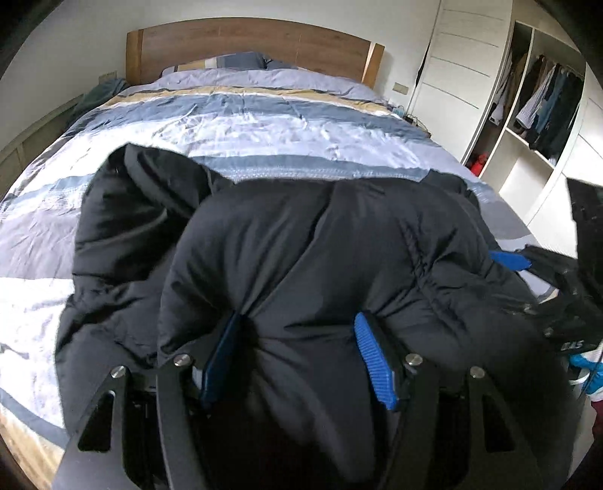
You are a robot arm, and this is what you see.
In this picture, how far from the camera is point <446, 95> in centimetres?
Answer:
around 124.9 cm
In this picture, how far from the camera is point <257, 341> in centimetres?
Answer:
around 10.5 cm
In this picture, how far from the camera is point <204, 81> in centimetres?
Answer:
around 89.5 cm
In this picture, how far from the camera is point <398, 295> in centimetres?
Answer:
around 10.9 cm
